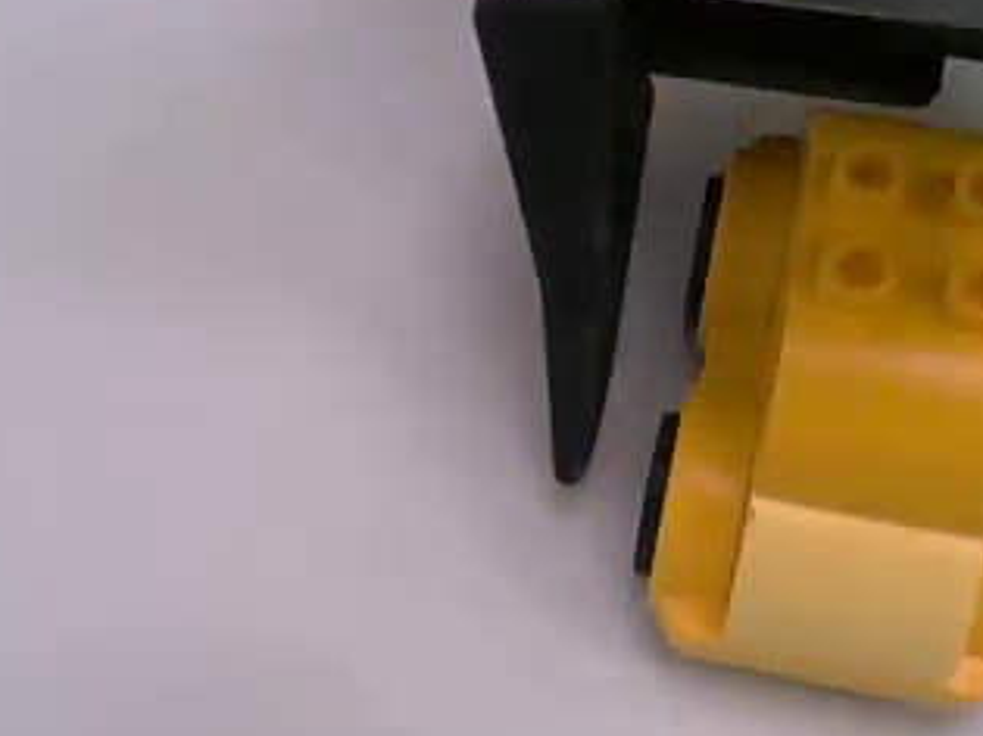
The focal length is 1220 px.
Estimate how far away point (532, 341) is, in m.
0.22
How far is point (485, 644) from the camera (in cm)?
19.7
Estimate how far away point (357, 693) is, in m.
0.19
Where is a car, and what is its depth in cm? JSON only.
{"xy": [869, 403], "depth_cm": 16.1}
